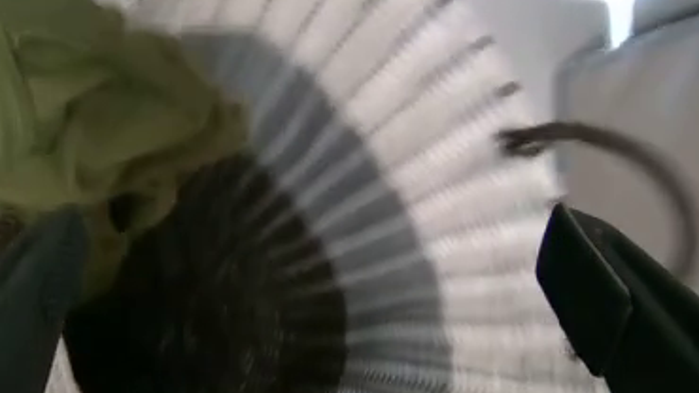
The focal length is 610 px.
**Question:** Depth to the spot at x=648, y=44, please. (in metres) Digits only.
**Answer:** 1.080

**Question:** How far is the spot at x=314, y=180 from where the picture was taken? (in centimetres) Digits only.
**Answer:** 59.2

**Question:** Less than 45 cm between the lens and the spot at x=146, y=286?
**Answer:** no

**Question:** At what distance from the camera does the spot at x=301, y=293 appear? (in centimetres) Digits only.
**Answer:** 69.2

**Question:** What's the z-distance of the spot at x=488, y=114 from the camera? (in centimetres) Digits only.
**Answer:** 40.9

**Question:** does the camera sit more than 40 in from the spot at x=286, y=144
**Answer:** no

